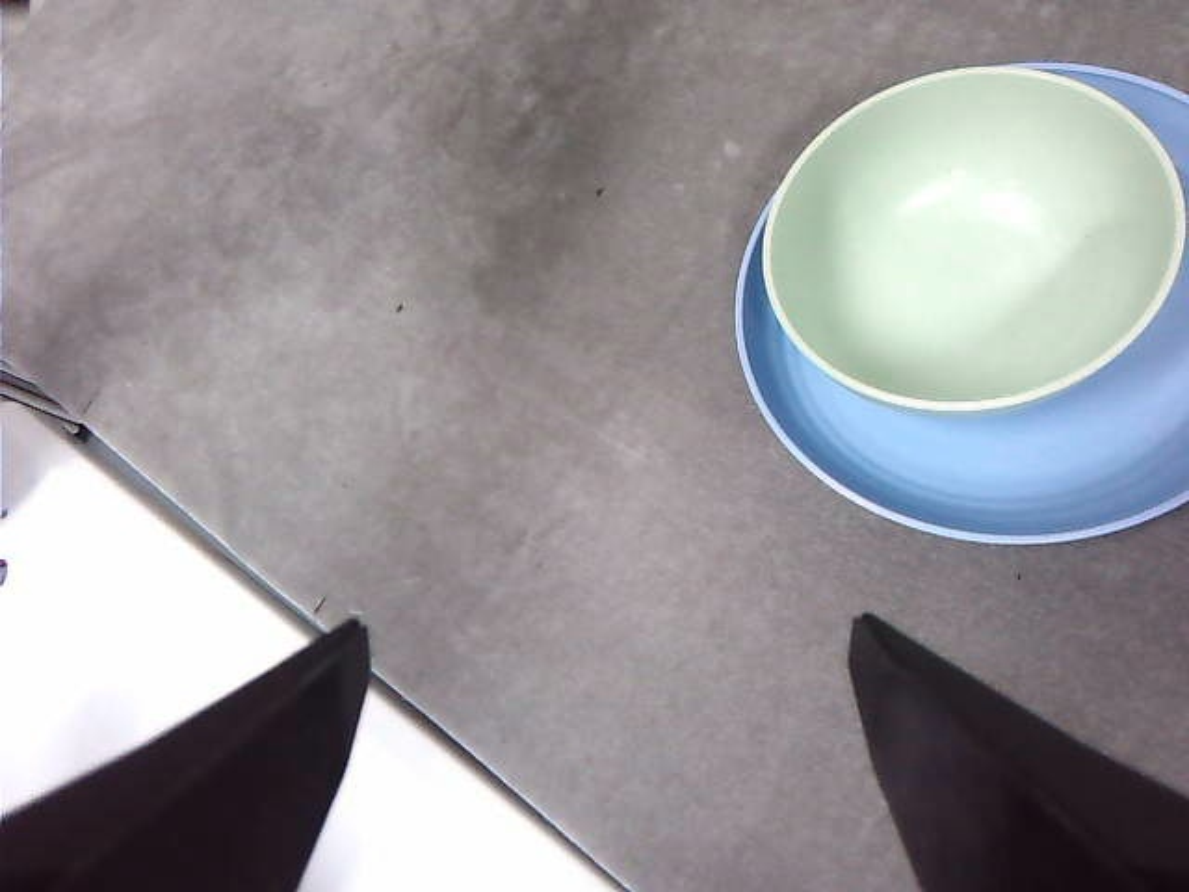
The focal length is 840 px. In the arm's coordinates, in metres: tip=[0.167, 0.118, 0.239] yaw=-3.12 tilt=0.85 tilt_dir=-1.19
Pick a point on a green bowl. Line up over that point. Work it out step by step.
Green bowl: pixel (976, 233)
Where the gripper would land: (828, 747)
Error right in the image: about 0.081 m
Error up in the image: about 0.204 m
Image right, in the arm's axes = (cos(yaw), sin(yaw)) = (cos(-3.12), sin(-3.12)) = (-1.000, -0.022)
Image up, in the arm's axes = (-sin(yaw), cos(yaw)) = (0.022, -1.000)
Move = error right * image right + error up * image up = 0.081 * (-1.000, -0.022) + 0.204 * (0.022, -1.000) = (-0.077, -0.206) m
Target = tip + move = (0.167, 0.118) + (-0.077, -0.206) = (0.090, -0.088) m
Distance to move = sqrt((-0.077)^2 + (-0.206)^2) = 0.220 m
Already lined up (within 0.02 m)? 0.220 >= 0.02, so no
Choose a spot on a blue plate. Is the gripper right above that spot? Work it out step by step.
Blue plate: pixel (1084, 463)
Where the gripper would land: (828, 747)
Error right in the image: about 0.102 m
Error up in the image: about 0.097 m
Image right, in the arm's axes = (cos(yaw), sin(yaw)) = (cos(-3.12), sin(-3.12)) = (-1.000, -0.022)
Image up, in the arm's axes = (-sin(yaw), cos(yaw)) = (0.022, -1.000)
Move = error right * image right + error up * image up = 0.102 * (-1.000, -0.022) + 0.097 * (0.022, -1.000) = (-0.100, -0.099) m
Target = tip + move = (0.167, 0.118) + (-0.100, -0.099) = (0.067, 0.019) m
Distance to move = sqrt((-0.100)^2 + (-0.099)^2) = 0.141 m
Lined up (within 0.02 m)? 0.141 >= 0.02, so no
